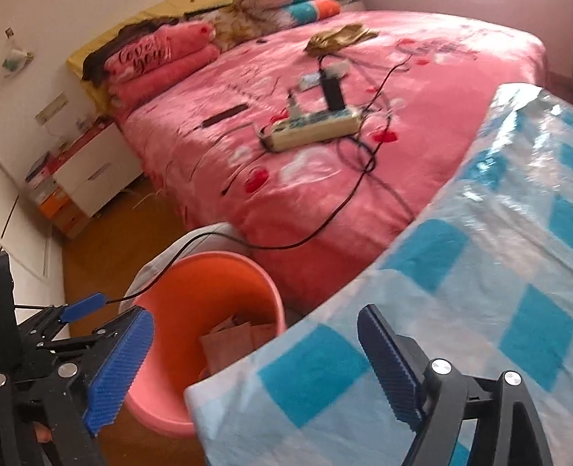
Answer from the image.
Depth reading at the spot at 125,170? Roughly is fine. Write numbers in words.
one thousand five hundred fifteen millimetres
How far off is the spot at 179,417 from whoever took this picture? Roughly is fine. Write numbers in words.
two hundred forty-eight millimetres
What's the depth to the spot at 486,136? Roughly is fine. Write numbers in words.
two hundred forty-four millimetres
What's the camera's distance to the spot at 135,70? Roughly is fine. Write numbers in words.
one thousand one hundred twenty-four millimetres
Could you estimate how far the spot at 139,434 is from the camera? Roughly is fine. Write numbers in words.
six hundred fifty-five millimetres
Estimate the camera's range to the spot at 302,248. Roughly is fine. Write numbers in words.
three hundred sixty-eight millimetres
Need depth of the spot at 326,14 from the camera. Roughly is fine. Write numbers in words.
one thousand five hundred sixty-one millimetres
What distance separates the spot at 125,170 from the spot at 302,248? Roughly is fine. Write numbers in words.
one thousand five hundred eighty-one millimetres
